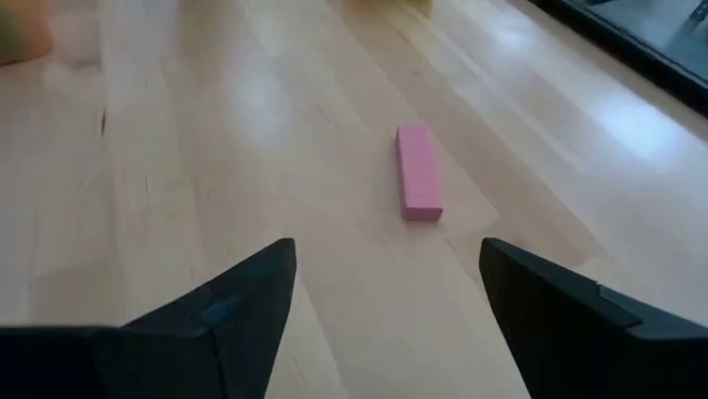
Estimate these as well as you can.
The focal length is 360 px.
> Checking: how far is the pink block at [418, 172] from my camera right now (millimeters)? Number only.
246
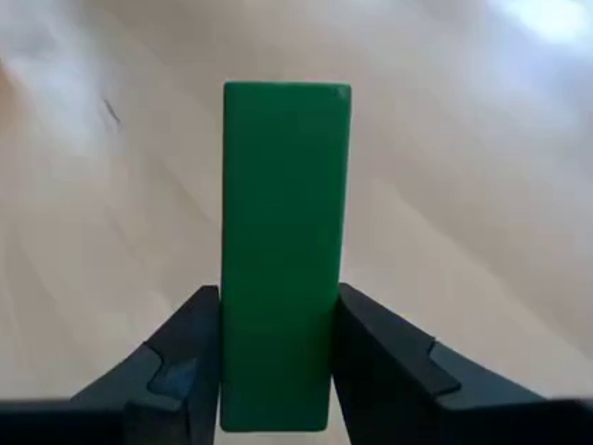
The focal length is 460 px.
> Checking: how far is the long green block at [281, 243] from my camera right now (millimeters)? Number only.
94
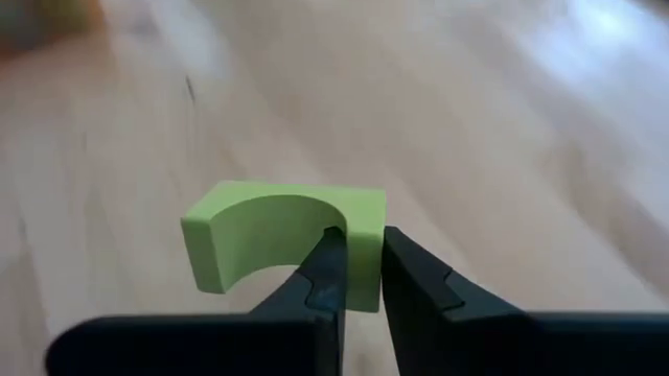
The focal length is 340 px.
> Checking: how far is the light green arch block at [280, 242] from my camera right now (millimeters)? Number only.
118
